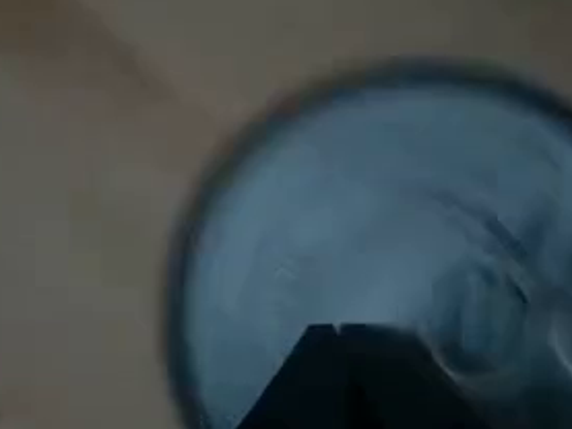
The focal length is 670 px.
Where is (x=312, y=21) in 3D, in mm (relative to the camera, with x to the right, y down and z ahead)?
(6, -44, 156)

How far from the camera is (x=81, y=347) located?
0.162 m

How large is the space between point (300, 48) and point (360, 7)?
0.053 ft

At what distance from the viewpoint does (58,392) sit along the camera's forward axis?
0.162 metres

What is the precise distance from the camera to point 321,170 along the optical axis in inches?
5.18

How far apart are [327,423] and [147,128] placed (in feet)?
0.371

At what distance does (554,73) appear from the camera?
13.7cm

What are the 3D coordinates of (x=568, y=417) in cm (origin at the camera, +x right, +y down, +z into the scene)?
(4.7, 3.4, 11.0)

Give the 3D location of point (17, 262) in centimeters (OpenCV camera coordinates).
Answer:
(-7.0, 1.3, 17.3)

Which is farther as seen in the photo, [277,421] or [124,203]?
[124,203]

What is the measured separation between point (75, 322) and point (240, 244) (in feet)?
0.186

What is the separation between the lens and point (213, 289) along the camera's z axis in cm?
13.3

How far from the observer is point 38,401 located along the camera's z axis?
6.46 inches

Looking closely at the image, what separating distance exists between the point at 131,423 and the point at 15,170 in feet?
0.245

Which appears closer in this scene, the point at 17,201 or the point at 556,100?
the point at 556,100

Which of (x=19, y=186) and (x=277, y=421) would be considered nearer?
(x=277, y=421)

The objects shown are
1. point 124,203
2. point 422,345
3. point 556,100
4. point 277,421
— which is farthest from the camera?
point 124,203

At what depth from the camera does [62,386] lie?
0.162 metres

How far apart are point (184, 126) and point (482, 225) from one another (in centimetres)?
7.7

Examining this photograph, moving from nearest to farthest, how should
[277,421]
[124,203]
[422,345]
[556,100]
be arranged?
[277,421]
[422,345]
[556,100]
[124,203]

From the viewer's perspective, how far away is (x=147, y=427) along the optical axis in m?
0.153

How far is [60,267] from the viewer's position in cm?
16.8
